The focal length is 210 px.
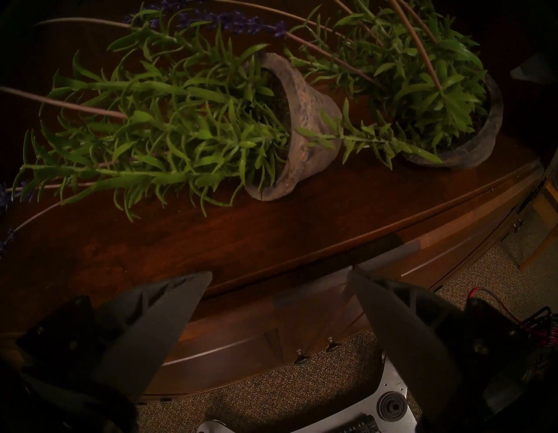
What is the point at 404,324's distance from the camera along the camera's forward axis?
0.066 m

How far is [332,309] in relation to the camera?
7.52 inches

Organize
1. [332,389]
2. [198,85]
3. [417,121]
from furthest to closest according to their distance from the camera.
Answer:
[332,389], [417,121], [198,85]

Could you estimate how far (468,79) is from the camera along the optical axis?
0.275 feet

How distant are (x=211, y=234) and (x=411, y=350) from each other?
0.133m

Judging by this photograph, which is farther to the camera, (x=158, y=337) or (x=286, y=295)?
(x=286, y=295)

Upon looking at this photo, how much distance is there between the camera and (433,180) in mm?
182

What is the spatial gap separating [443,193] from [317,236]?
0.126 metres

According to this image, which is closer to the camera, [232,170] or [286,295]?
[232,170]

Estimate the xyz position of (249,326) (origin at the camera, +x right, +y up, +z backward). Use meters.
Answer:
(-0.020, -0.077, -0.144)

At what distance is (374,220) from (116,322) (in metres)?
0.161

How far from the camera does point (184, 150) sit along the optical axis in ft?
0.297

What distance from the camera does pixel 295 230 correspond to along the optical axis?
15.2 cm

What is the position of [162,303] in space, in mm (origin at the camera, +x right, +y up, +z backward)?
(-43, -32, -73)

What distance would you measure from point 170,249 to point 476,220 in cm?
26.7

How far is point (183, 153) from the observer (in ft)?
0.297

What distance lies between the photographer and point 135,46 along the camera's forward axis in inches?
3.04

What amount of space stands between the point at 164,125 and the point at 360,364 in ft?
2.961

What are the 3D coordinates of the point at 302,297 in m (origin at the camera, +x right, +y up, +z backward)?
(0.016, -0.053, -0.137)

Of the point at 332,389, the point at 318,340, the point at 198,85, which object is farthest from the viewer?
the point at 332,389

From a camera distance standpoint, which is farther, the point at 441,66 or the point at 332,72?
the point at 332,72

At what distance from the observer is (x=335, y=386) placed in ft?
2.158

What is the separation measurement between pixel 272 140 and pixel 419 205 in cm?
13.2
